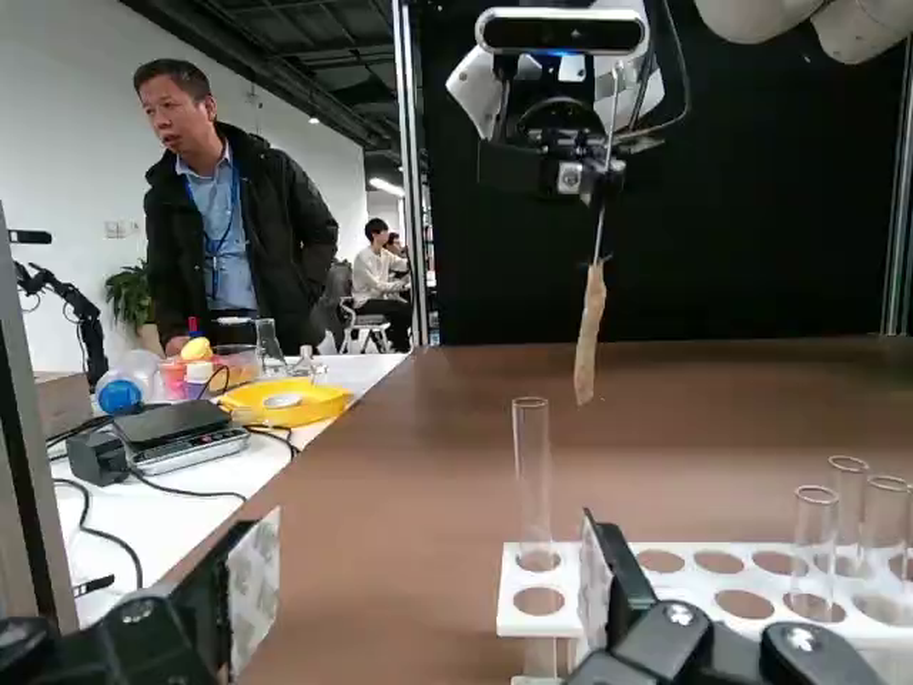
How far ahead of the fingertips, along the gripper's axis, is the upright test tube near <534, 463> (millimetres)? No need to be exact.
130mm
How much further along its pointing direction must the tool tip go to reach the level of the test tube brush near <589, 328> (millimetres)? No need to be exact.
335mm
distance gripper fingertips→the white rack near <676, 588> (millimetres)? No need to be exact.
157mm
